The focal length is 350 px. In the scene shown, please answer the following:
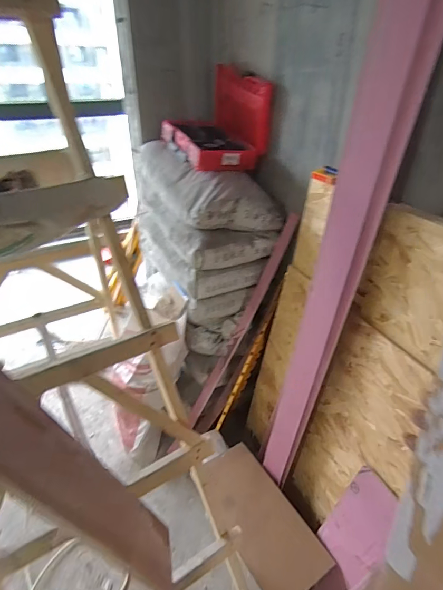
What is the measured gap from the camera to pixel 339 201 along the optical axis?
0.928 meters

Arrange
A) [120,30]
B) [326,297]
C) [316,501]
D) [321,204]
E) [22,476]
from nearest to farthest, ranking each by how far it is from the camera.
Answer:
1. [22,476]
2. [326,297]
3. [321,204]
4. [316,501]
5. [120,30]

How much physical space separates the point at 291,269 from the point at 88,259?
0.762 m

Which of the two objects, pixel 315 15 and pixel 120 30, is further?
pixel 120 30

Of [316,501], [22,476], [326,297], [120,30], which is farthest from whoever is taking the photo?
[120,30]

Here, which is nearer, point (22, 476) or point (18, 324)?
point (22, 476)

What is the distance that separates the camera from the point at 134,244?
80.03 inches

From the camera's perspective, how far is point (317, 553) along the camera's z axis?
1.092 m

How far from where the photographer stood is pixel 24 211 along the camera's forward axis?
2.072 ft

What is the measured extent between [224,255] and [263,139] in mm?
482

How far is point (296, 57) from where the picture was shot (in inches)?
44.98

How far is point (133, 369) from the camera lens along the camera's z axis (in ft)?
5.033

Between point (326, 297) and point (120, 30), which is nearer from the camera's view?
point (326, 297)

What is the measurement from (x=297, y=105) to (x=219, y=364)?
1027mm

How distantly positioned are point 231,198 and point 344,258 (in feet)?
1.623

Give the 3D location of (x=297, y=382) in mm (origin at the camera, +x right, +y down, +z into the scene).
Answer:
(255, 292, 1181)

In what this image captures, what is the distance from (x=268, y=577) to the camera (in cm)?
111.2

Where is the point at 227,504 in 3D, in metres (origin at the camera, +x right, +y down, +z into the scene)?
(0.020, 0.689, 1.161)

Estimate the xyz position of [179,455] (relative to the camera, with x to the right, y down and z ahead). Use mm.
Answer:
(-106, 402, 885)

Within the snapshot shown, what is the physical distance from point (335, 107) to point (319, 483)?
1222 mm

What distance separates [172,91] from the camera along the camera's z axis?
156.9 centimetres

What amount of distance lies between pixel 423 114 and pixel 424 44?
148 millimetres

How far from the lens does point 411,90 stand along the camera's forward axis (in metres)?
0.759
